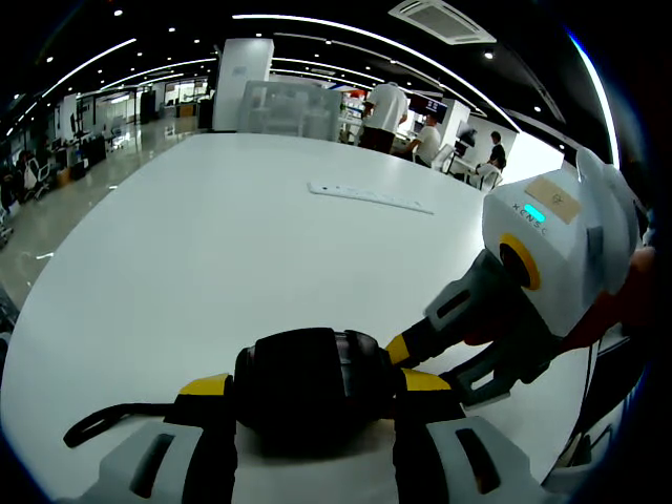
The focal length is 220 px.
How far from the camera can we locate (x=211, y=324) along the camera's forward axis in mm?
167

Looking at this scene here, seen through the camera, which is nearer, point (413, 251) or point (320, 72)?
point (413, 251)

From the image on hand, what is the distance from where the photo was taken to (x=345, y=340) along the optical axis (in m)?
0.089

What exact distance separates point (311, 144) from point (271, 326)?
2.429 ft

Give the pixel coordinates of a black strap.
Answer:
[106, 423]

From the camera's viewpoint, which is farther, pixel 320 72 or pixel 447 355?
pixel 320 72

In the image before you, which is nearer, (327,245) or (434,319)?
(434,319)

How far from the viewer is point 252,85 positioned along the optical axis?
0.737 m

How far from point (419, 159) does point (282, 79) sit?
15.874 feet

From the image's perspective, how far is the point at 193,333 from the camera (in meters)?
0.157

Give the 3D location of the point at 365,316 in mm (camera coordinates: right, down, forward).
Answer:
(41, 49, 209)

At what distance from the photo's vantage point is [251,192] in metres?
0.352

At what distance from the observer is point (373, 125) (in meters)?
2.570

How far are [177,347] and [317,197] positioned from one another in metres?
0.321

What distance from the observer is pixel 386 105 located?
7.777 feet

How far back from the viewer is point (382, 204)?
0.427m

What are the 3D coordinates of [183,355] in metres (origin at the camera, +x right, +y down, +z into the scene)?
(-0.110, 0.070, 0.140)

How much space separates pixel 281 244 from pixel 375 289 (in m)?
0.121
